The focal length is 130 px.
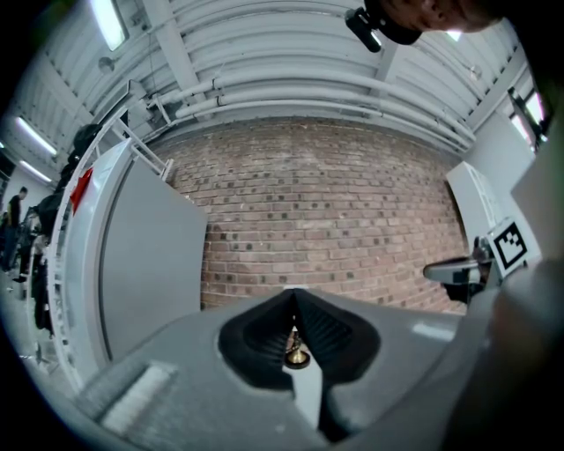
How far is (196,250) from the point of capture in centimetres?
57.1

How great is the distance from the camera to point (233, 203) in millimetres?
784

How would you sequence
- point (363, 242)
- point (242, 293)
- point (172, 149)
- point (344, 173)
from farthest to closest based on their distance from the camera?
point (172, 149), point (344, 173), point (363, 242), point (242, 293)

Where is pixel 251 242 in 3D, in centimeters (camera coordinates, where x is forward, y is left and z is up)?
(71.0, 19.7, -11.0)

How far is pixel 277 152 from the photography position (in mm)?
906

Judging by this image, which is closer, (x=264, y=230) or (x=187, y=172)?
(x=264, y=230)

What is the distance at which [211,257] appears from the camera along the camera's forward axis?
68.6 cm

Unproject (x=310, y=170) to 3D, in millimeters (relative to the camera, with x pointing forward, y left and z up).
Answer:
(850, -154, 351)

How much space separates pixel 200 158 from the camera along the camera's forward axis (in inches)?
36.33

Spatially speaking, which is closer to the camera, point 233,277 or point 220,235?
point 233,277

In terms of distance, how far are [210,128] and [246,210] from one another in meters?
1.08

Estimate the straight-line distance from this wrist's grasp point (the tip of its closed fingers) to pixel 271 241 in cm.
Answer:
60.9

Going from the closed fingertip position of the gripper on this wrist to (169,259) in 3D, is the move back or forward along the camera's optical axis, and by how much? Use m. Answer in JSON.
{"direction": "forward", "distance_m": 0.287}

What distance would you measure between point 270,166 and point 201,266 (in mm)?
741

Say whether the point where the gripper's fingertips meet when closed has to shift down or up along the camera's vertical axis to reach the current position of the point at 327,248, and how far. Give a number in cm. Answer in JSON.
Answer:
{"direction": "down", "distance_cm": 8.8}

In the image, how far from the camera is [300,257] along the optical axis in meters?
0.68

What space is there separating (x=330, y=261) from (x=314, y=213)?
0.918 feet

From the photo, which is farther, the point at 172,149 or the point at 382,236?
the point at 172,149

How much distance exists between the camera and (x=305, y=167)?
2.814 ft

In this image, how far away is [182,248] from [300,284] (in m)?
0.57

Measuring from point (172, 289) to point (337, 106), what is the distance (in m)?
1.63

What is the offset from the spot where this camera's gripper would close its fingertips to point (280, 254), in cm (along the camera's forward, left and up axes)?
(57.9, 4.4, -11.3)

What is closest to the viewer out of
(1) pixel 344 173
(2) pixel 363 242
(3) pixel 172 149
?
(2) pixel 363 242

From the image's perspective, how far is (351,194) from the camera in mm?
791

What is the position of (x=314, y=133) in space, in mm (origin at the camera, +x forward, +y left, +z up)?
(974, -221, 744)

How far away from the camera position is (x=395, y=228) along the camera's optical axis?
716mm

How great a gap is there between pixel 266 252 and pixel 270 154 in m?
0.69
